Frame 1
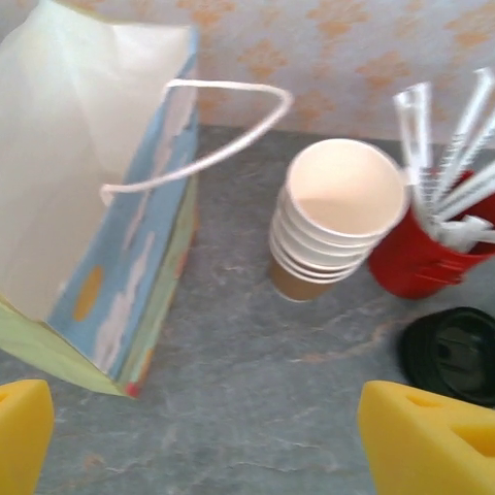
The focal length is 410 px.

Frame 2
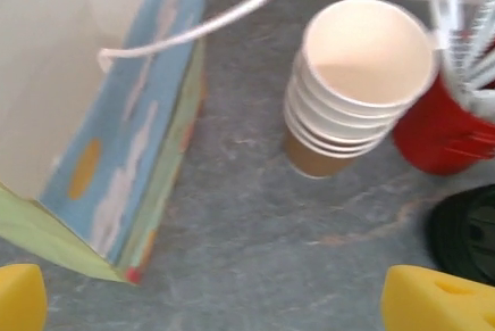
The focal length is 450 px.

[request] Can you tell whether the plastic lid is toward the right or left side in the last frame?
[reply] right
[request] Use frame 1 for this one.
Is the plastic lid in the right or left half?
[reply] right
